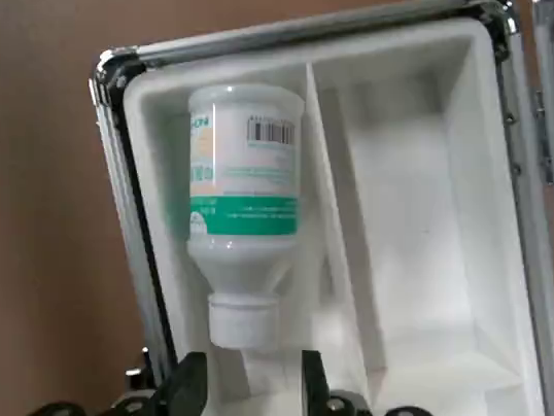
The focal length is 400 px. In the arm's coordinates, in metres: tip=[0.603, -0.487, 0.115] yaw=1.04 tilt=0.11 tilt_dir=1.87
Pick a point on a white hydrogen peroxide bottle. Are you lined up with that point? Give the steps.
White hydrogen peroxide bottle: pixel (244, 124)
Where the gripper would land: (253, 345)
Gap right in the picture ≈ -0.003 m
Gap up in the picture ≈ 0.093 m
Picture right, in the arm's axes = (cos(yaw), sin(yaw)) = (cos(1.04), sin(1.04)) = (0.506, 0.862)
Picture up, in the arm's axes = (-sin(yaw), cos(yaw)) = (-0.862, 0.506)
Move = gap right × picture right + gap up × picture up = -0.003 × (0.506, 0.862) + 0.093 × (-0.862, 0.506) = (-0.082, 0.044) m
New position = tip + move = (0.603, -0.487) + (-0.082, 0.044) = (0.521, -0.443) m
Distance to move = √((-0.082)² + 0.044²) = 0.093 m
Lined up (within 0.02 m)? 0.093 ≥ 0.02, so no
